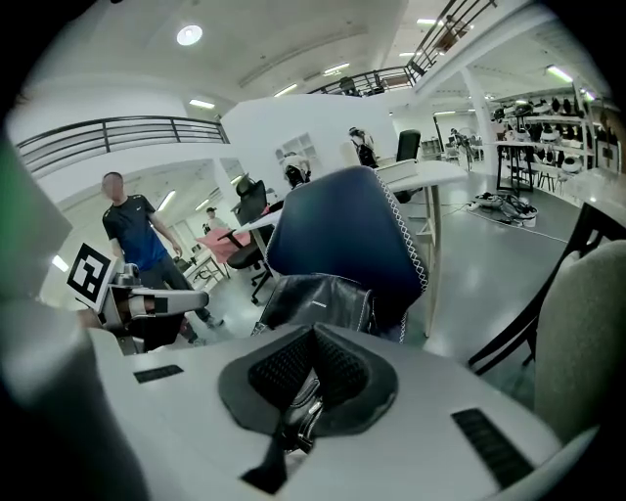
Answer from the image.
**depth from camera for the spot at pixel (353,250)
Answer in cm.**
Roughly 29.1 cm.

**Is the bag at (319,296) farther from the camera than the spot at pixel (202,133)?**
no

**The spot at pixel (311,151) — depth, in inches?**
About 114.5 in.

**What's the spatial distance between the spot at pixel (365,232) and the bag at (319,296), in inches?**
The distance is about 6.2 in.

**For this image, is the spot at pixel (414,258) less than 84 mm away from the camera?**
no

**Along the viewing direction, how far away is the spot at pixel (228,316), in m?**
Estimated at 1.374 m.

